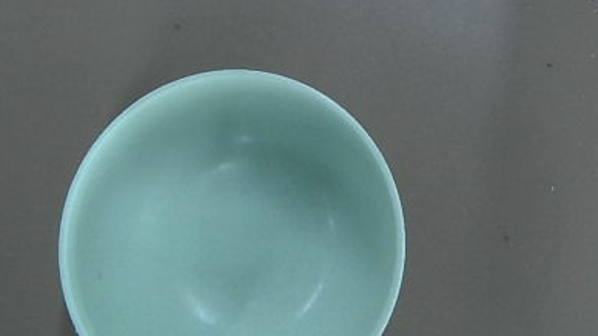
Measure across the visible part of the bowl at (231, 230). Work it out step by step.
Physical size: about 13.4 cm
Opposite edges: (59, 248), (404, 248)
Size in the image = 404 - 59 = 345 px
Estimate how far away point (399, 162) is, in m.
0.339
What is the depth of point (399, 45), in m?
0.351
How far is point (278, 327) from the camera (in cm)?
31.4
